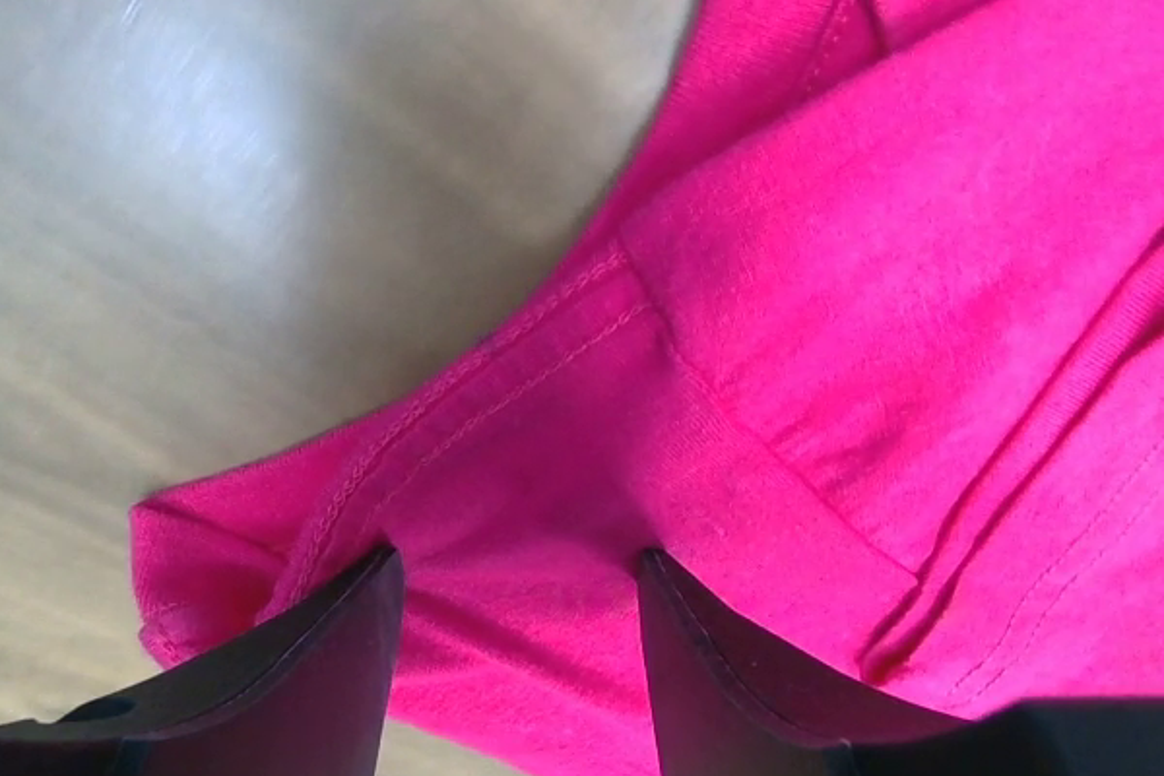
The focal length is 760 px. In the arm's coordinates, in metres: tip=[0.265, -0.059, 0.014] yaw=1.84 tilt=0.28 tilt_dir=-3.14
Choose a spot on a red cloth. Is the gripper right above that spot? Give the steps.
Red cloth: pixel (842, 355)
Going straight down, the gripper lands at: (515, 564)
Error right in the picture ≈ 0.057 m
Error up in the picture ≈ 0.042 m
Picture right, in the arm's axes = (cos(yaw), sin(yaw)) = (cos(1.84), sin(1.84)) = (-0.266, 0.964)
Picture up, in the arm's axes = (-sin(yaw), cos(yaw)) = (-0.964, -0.266)
Move = error right × picture right + error up × picture up = 0.057 × (-0.266, 0.964) + 0.042 × (-0.964, -0.266) = (-0.056, 0.044) m
New position = tip + move = (0.265, -0.059) + (-0.056, 0.044) = (0.209, -0.015) m
Length of the move = √((-0.056)² + 0.044²) = 0.071 m
Lined up (within 0.02 m)? 0.071 ≥ 0.02, so no
